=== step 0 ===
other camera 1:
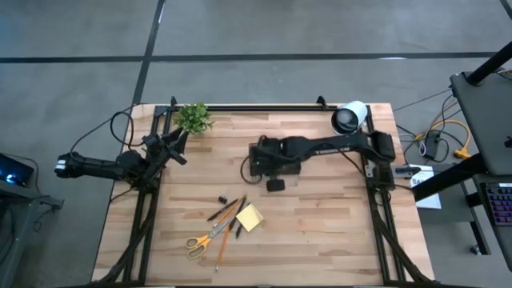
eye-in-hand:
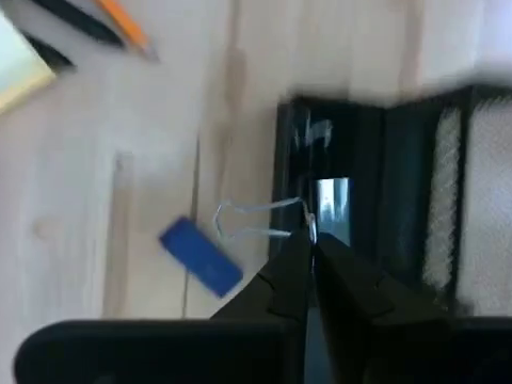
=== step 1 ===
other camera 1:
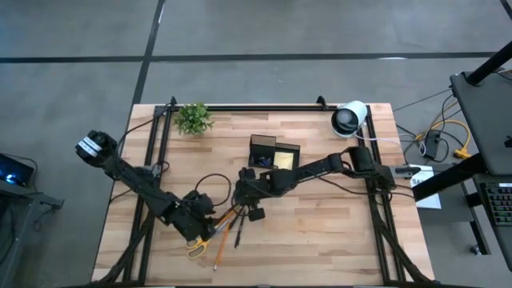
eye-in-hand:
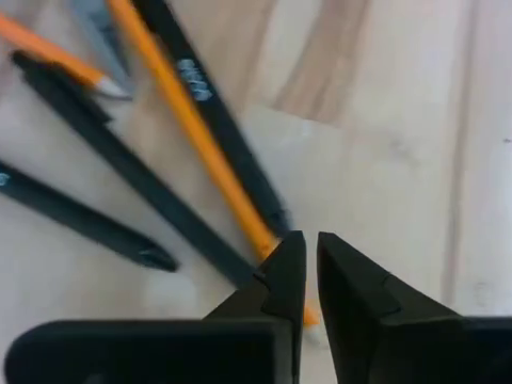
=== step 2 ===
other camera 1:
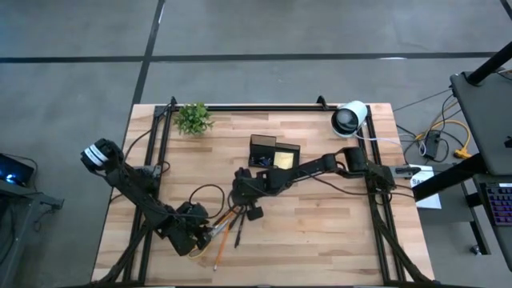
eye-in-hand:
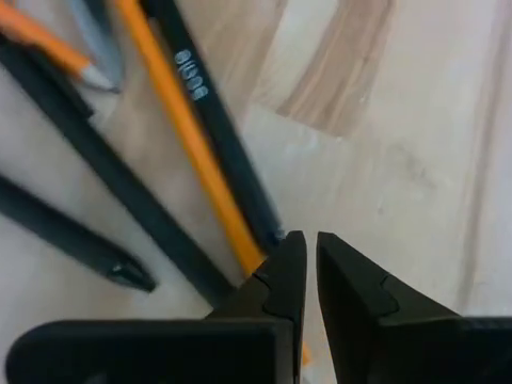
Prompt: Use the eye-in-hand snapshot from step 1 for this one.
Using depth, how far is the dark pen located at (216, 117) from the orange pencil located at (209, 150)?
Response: 1.3 cm

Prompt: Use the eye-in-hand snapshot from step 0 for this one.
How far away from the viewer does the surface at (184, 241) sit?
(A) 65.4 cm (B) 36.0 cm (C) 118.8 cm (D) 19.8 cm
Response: D

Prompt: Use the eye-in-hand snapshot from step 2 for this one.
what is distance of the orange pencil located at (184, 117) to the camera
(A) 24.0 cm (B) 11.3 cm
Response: B

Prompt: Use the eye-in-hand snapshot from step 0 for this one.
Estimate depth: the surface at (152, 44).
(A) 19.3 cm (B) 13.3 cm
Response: A

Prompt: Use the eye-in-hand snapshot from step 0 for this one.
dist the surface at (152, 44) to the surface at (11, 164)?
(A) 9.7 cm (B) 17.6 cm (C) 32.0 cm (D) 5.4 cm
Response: A

